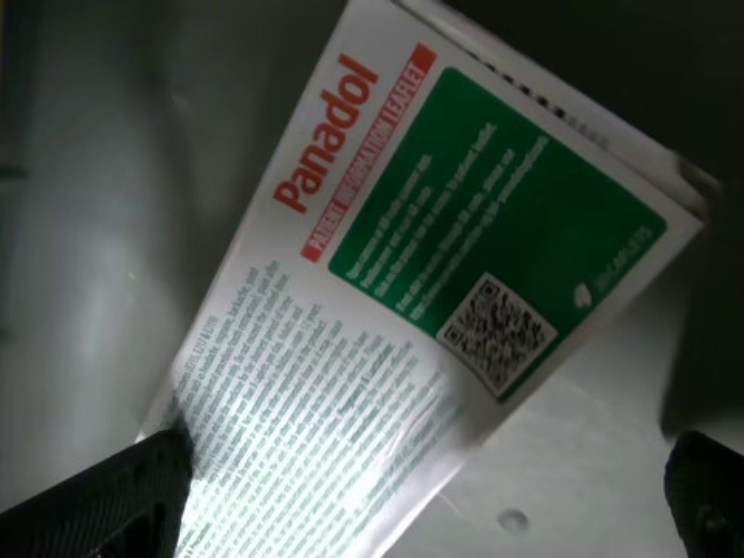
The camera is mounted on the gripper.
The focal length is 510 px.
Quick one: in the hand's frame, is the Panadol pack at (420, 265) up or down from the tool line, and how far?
37 mm up.

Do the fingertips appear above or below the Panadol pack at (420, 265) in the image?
Below.

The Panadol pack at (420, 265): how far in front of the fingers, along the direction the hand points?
7 mm.

